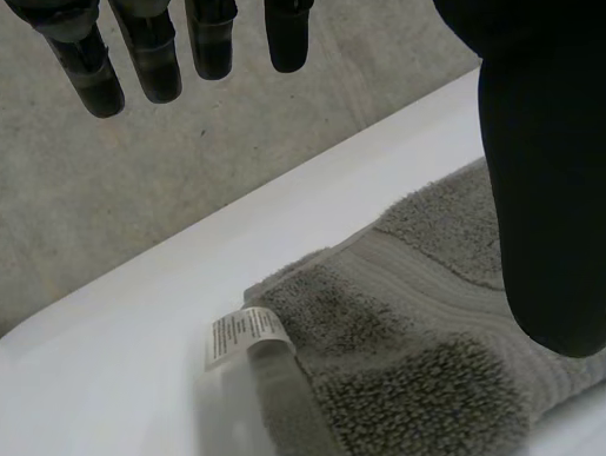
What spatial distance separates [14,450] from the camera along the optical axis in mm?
312

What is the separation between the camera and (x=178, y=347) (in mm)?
344

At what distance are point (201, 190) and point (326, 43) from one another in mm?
261

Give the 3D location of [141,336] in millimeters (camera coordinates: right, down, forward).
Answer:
(-136, 92, 387)

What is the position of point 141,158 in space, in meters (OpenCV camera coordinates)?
(-0.206, -0.089, 0.594)

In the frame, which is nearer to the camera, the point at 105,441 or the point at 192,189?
the point at 105,441

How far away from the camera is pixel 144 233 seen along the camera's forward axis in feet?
2.015

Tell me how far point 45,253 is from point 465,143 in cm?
51.7

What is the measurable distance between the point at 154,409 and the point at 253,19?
49.4 centimetres

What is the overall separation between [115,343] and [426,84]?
0.552 m

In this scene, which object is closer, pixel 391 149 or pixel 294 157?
pixel 391 149

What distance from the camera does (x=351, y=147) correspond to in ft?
2.033

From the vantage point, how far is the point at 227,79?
23.83 inches

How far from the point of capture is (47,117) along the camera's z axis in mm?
552

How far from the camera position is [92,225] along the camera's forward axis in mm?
593

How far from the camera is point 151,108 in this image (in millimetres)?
584

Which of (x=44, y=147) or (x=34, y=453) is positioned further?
(x=44, y=147)
